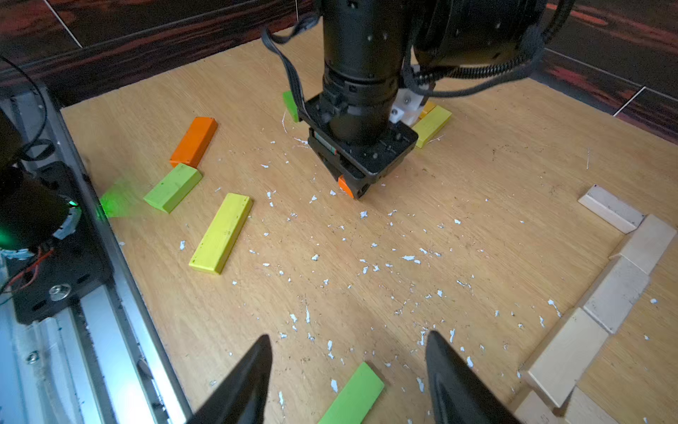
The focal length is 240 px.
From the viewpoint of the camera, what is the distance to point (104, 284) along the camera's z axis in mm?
243

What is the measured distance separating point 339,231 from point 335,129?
12.2cm

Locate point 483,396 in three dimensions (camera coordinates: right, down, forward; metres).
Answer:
(0.038, 0.047, 0.064)

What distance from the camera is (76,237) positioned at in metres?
0.25

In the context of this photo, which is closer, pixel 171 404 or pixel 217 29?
pixel 171 404

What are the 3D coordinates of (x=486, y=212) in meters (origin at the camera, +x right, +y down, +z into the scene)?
(0.184, 0.003, 0.306)

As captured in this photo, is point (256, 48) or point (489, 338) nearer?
point (489, 338)

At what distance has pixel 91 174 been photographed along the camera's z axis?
31.8 centimetres

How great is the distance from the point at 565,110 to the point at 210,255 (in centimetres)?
60.9

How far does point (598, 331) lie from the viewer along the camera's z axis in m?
0.22

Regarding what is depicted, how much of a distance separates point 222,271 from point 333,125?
188mm

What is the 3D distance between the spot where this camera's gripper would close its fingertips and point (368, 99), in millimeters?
149

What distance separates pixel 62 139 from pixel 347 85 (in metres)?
0.45

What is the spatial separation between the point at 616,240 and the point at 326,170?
14.64 inches

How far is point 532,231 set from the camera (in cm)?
29.3

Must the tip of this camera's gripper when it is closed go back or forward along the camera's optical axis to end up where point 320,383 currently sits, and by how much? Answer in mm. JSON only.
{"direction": "forward", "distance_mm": 112}

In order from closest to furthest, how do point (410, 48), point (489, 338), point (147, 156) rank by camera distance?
point (410, 48), point (489, 338), point (147, 156)

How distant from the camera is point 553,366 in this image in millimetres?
208

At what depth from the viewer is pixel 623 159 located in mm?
365

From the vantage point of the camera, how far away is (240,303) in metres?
0.24

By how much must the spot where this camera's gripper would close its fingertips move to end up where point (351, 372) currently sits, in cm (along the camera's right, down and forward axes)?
(0.6, 8.5, 11.7)

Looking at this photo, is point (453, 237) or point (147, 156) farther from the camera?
point (147, 156)

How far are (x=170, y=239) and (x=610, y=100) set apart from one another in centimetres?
73.6

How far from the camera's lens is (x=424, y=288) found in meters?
0.25

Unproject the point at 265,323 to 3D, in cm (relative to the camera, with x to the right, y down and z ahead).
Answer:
(-7.6, 10.3, 23.1)

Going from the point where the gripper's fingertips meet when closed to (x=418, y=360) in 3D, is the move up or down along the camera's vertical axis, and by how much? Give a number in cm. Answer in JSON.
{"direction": "down", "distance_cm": 7.9}

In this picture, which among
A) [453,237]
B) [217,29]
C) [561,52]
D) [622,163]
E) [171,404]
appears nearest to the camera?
[171,404]
